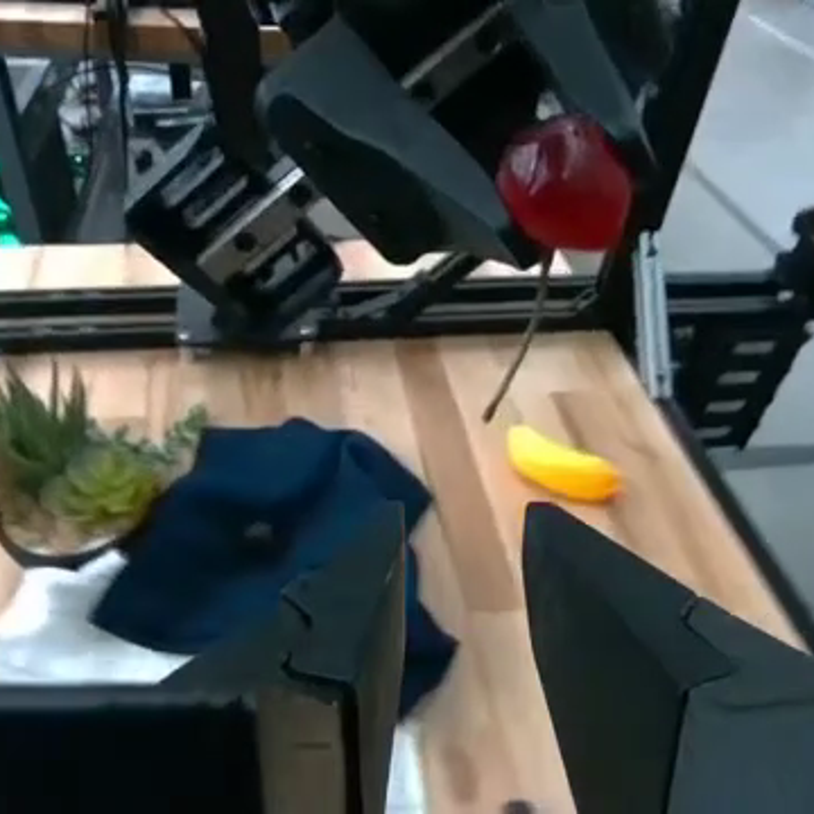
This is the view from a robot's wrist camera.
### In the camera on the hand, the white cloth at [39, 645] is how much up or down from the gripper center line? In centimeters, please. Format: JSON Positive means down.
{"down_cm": 21.3}

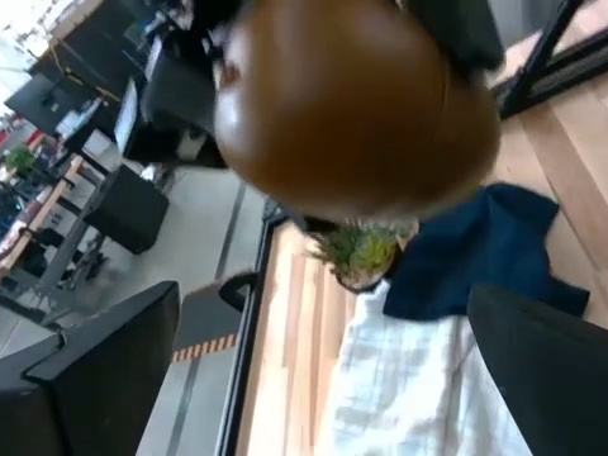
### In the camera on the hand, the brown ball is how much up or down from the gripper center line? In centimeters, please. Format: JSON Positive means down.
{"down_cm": -4.7}

